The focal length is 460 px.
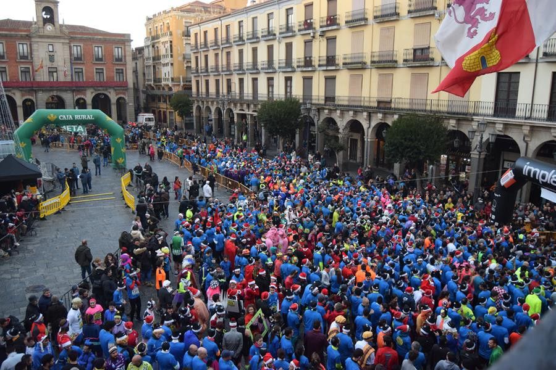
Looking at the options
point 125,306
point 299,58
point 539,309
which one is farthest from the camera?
point 299,58

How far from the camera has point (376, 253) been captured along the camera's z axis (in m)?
12.8

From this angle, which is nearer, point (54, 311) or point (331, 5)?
point (54, 311)

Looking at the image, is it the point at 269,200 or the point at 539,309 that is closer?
the point at 539,309

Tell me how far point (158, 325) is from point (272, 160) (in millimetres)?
22335

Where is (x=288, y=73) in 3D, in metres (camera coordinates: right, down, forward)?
(0.89, -9.68, 39.72)

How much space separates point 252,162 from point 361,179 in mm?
6477

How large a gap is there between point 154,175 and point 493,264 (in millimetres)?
17932

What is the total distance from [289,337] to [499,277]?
5.70 metres

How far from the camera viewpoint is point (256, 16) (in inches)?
1698

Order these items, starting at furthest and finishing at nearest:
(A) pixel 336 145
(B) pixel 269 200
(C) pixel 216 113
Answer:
(C) pixel 216 113 > (A) pixel 336 145 > (B) pixel 269 200

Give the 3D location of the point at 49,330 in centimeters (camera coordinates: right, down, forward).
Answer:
(-540, 344, 1081)

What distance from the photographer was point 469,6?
8.52m

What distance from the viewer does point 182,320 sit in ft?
32.0

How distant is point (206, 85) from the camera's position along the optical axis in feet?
177

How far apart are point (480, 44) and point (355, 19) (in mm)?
25350

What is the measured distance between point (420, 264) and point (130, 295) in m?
7.58

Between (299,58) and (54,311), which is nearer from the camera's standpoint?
(54,311)

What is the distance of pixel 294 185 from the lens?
22234mm

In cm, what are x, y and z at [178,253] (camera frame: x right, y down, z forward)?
(-313, 216, 1445)

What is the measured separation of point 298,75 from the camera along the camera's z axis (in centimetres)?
3853

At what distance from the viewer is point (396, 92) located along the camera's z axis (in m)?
30.1

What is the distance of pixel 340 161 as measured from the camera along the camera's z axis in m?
34.3
